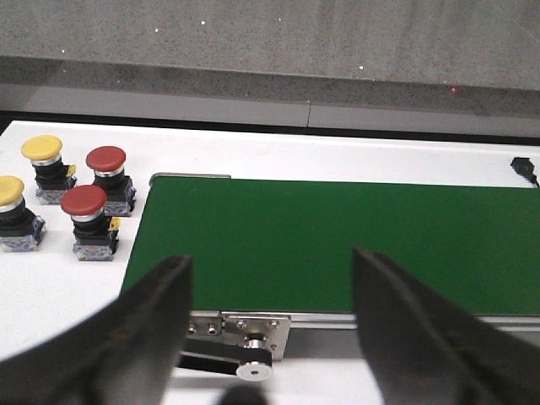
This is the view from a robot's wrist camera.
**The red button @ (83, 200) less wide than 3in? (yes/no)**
yes

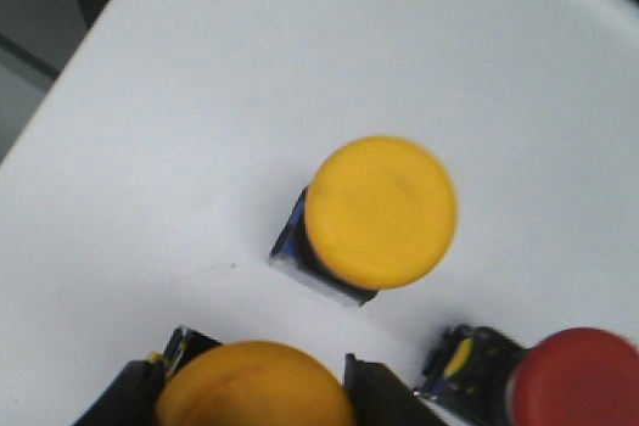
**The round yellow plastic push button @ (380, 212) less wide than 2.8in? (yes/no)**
yes

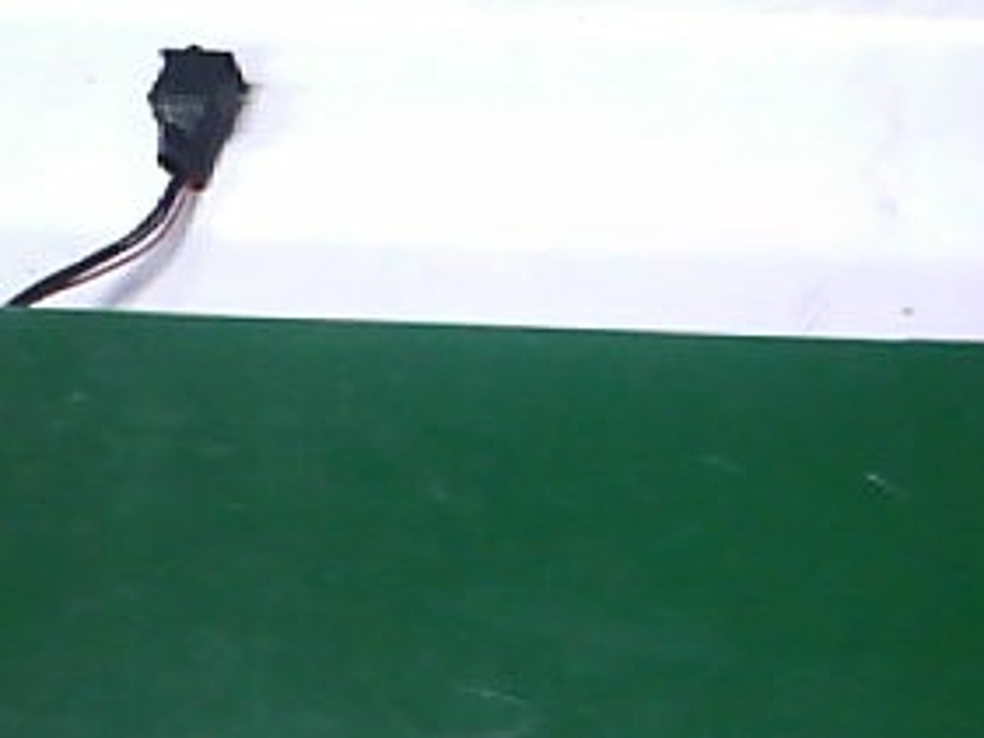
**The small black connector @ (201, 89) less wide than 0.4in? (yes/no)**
no

